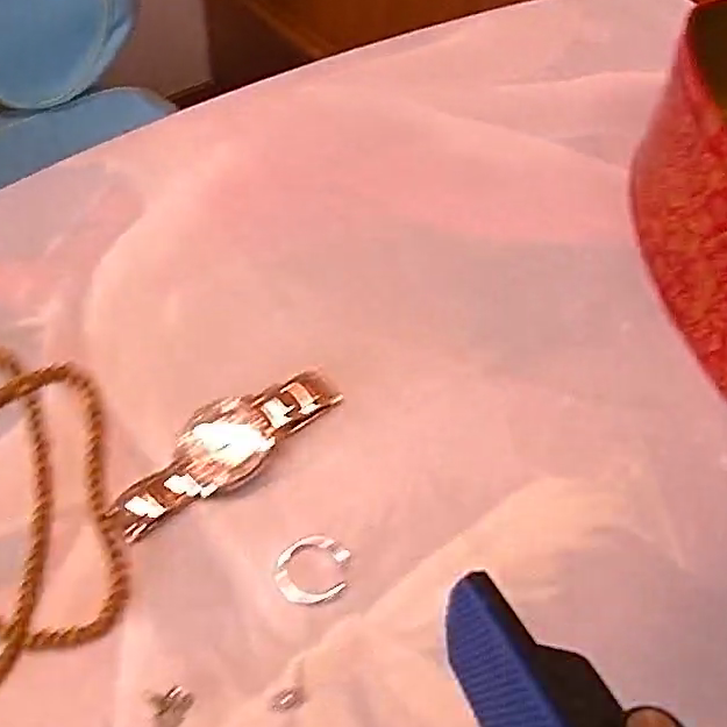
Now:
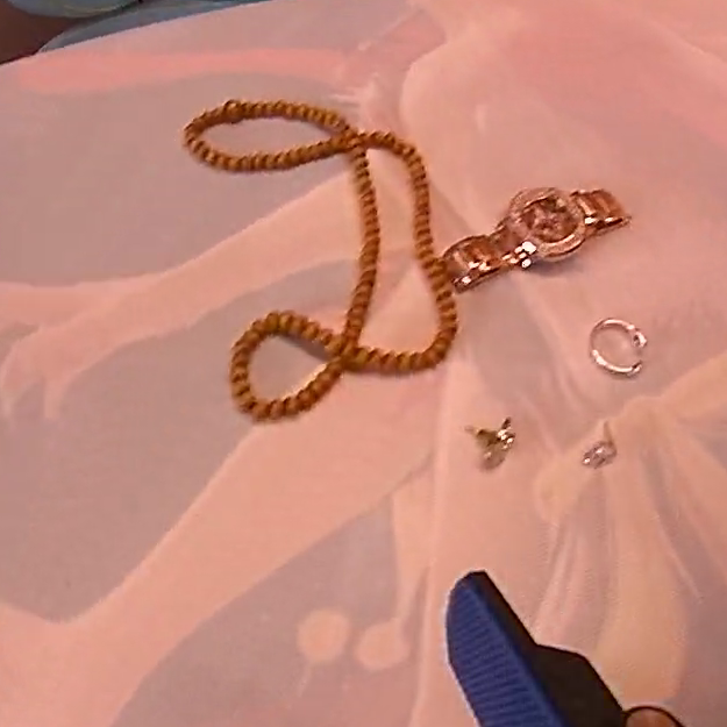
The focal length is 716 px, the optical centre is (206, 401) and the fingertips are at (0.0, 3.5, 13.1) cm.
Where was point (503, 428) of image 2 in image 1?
[172, 693]
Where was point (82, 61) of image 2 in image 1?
out of view
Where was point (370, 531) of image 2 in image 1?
out of view
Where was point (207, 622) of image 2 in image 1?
out of view
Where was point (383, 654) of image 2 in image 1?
out of view
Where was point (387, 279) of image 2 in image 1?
[60, 543]
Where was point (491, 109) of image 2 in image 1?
[185, 294]
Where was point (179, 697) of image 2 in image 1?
out of view
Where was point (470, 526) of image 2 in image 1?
out of view
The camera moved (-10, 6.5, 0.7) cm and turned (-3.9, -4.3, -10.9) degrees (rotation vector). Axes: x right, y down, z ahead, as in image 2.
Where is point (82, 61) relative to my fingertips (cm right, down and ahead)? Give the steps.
In image 1: out of view, so can't triangulate
Estimated depth ~ 29.9 cm
Right of the camera ~ -5.7 cm
Down from the camera ~ -15.6 cm
Offset = (right, down, depth) - fingertips = (-5.7, -15.6, 29.9) - (0.0, 3.5, 13.1) = (-5.7, -19.1, 16.8) cm
Is that point where the fingertips would close? no
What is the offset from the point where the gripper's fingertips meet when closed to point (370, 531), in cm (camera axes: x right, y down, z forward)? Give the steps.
In image 1: out of view, so can't triangulate
Estimated depth ~ 20.1 cm
Right of the camera = (x - centre x) * depth / focal length = (370 - 206) * 20.1 / 716 = 4.6 cm
Down from the camera = (y - centre y) * depth / focal length = (531 - 401) * 20.1 / 716 = 3.6 cm
Offset = (right, down, depth) - fingertips = (4.6, 3.6, 20.1) - (0.0, 3.5, 13.1) = (4.6, 0.1, 7.0) cm
Is that point where the fingertips would close? no
